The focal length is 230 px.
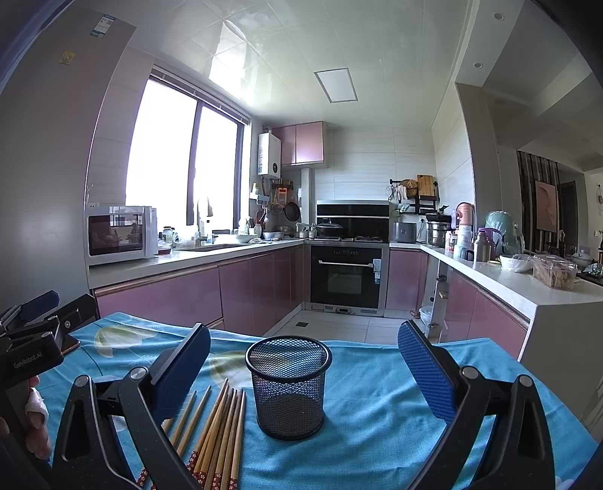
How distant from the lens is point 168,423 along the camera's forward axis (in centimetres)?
19.4

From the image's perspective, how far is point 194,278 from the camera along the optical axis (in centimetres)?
103.8

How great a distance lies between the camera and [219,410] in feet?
0.760

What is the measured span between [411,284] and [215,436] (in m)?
2.328

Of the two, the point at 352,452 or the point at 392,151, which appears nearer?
the point at 352,452

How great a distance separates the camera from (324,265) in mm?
2465

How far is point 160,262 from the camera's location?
877mm

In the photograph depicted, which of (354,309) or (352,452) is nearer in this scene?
(352,452)

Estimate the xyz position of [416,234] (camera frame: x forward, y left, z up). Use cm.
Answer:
(223.1, -120.5, 28.2)

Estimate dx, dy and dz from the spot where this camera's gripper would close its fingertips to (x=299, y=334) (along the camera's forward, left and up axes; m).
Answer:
(1.857, 0.027, -0.618)

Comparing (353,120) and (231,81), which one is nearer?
(231,81)

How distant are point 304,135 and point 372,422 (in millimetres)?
3002

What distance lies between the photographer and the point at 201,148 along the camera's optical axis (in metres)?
1.838

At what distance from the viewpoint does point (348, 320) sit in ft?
7.555

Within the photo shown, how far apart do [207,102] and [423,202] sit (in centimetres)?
264.5

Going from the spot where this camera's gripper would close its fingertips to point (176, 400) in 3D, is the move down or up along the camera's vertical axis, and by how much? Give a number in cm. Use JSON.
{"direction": "down", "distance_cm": 1.7}

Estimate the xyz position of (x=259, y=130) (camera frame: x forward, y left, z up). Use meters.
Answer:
(2.487, 0.522, 1.599)

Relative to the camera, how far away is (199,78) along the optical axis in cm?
143.3

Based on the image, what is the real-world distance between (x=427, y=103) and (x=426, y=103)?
1.4 cm

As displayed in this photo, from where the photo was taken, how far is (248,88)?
1.728 metres

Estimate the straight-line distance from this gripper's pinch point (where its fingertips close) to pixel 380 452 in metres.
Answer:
0.189

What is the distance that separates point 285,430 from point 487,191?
6.158ft

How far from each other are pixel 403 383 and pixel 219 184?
2368 mm

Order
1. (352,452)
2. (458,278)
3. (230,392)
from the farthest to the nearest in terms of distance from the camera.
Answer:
1. (458,278)
2. (230,392)
3. (352,452)

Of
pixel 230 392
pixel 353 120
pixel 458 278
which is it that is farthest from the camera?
pixel 353 120

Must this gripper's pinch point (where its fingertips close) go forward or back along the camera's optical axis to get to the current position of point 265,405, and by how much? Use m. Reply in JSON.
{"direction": "forward", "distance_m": 0.073}

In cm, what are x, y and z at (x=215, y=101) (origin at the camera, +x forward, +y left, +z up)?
(174.1, 85.1, 155.5)
